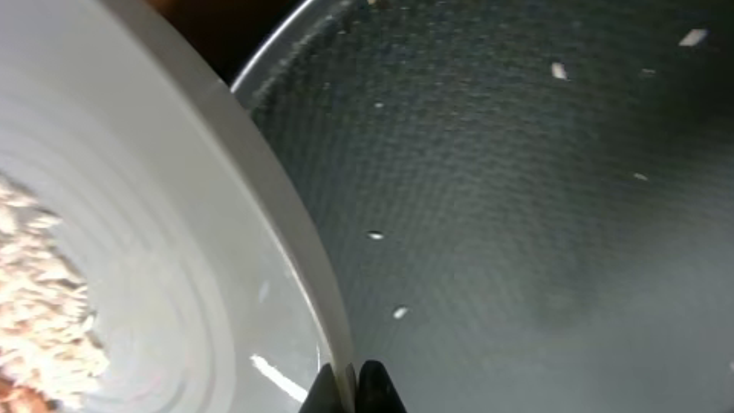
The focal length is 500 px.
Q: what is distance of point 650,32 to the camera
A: 168 millimetres.
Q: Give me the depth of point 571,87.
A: 176 millimetres.
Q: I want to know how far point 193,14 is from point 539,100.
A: 120 millimetres.
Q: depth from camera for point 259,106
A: 169 millimetres.
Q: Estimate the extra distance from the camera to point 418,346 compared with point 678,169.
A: 41 millimetres.
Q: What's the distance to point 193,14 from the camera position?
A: 155 millimetres.
